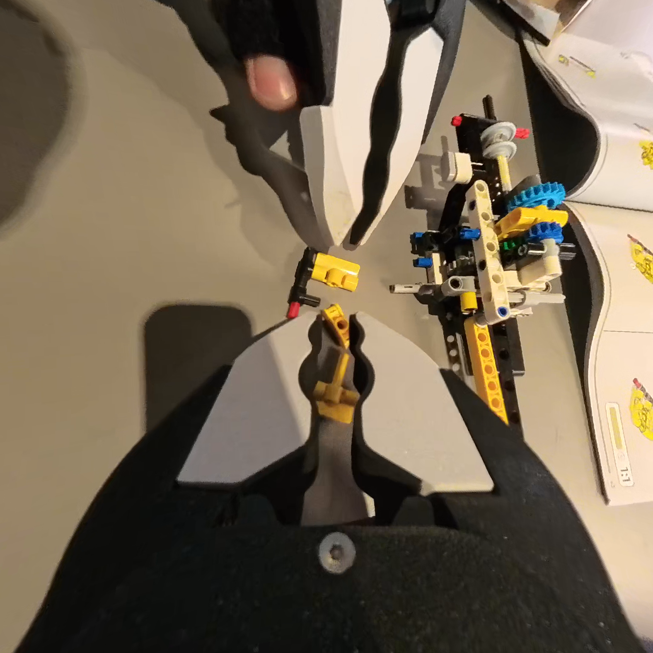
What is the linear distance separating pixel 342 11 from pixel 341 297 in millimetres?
108

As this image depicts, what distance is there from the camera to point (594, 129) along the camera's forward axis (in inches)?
9.14

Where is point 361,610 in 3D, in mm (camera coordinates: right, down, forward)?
(5, 40, 43)

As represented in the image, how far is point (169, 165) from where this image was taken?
16.9 cm

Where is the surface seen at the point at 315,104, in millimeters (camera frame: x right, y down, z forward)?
(-3, -79, 114)

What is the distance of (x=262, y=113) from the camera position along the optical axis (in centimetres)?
18.6

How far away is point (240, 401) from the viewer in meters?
0.082

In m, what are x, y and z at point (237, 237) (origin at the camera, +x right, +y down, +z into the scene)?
(-0.046, -0.046, 0.166)

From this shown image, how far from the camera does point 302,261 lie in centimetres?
16.4

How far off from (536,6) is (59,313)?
0.356 meters

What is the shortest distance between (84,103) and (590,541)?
25.7cm

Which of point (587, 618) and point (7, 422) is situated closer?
point (587, 618)

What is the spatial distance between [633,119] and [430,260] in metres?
0.170

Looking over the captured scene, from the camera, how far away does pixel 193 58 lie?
0.187 meters

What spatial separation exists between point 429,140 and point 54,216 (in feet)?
0.702

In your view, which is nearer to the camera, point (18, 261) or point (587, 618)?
point (587, 618)

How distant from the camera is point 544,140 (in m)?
0.226

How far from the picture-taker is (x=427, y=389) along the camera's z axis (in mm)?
86

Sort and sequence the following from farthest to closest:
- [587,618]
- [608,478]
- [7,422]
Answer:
[608,478]
[7,422]
[587,618]

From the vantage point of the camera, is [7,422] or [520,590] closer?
[520,590]

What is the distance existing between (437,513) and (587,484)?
6.77 inches

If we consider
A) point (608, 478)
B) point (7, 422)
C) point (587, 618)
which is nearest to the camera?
point (587, 618)

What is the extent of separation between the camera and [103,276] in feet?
0.492
